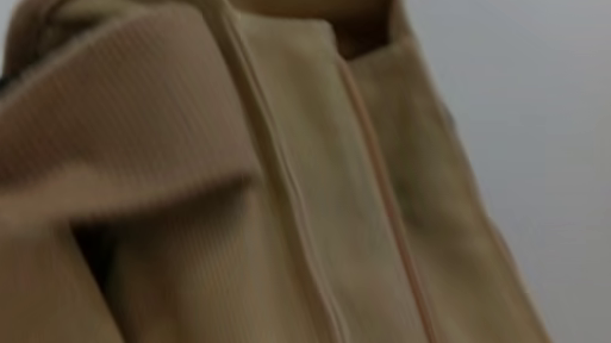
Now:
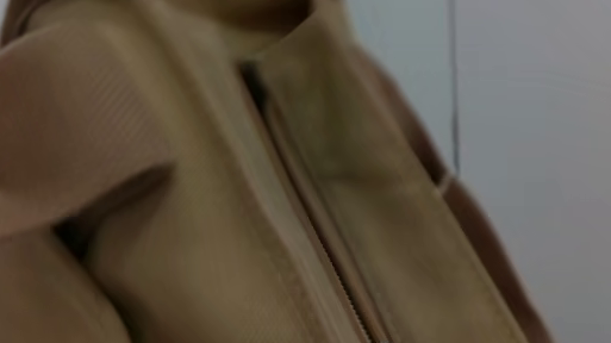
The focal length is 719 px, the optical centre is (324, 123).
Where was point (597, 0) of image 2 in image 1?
[518, 31]
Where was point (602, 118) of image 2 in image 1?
[531, 147]
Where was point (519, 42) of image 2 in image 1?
[443, 76]
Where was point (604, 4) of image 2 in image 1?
[525, 34]
